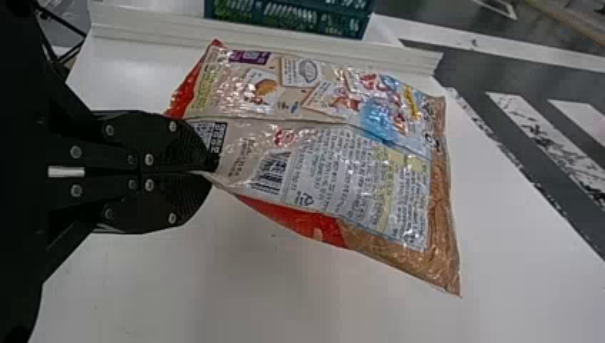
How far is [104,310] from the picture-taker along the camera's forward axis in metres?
0.21

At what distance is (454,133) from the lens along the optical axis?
1.590 feet

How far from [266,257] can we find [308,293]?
4.7 centimetres

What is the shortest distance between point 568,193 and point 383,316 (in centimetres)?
215.6

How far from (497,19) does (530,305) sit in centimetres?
553.4

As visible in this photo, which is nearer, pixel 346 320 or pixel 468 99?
pixel 346 320

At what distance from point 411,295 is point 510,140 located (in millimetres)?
2242

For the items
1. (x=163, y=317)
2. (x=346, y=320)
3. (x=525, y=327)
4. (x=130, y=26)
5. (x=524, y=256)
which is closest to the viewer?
(x=163, y=317)

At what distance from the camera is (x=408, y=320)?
0.844ft

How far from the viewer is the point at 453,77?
2610 millimetres

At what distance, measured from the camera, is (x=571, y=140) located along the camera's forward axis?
2310mm

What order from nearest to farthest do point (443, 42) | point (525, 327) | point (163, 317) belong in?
point (163, 317) → point (525, 327) → point (443, 42)

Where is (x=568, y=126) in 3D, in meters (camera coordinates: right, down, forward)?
(2.123, -0.355, 2.496)

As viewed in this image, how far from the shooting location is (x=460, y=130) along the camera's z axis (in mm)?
494

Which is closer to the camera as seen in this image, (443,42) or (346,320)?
(346,320)

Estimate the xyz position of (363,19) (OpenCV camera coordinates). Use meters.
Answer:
(0.103, -0.279, 0.571)

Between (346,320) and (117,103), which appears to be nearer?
(346,320)

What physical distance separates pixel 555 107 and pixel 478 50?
100.8cm

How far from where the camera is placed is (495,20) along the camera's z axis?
4.45 metres

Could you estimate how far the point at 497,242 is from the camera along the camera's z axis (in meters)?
0.34

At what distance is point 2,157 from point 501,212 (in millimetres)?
447

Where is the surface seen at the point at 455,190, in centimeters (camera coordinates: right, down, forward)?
(18.7, 2.6, 39.0)

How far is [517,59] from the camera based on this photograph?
11.212 feet
